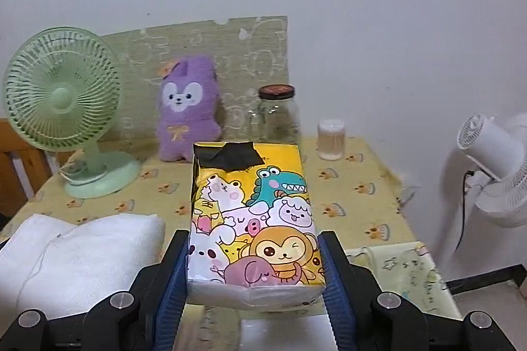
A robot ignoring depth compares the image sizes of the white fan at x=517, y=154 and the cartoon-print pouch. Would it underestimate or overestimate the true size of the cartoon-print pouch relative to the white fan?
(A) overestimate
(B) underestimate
(A)

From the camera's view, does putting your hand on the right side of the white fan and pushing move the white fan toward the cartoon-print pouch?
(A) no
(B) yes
(B)

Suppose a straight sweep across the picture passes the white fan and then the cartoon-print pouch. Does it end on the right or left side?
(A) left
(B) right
(A)

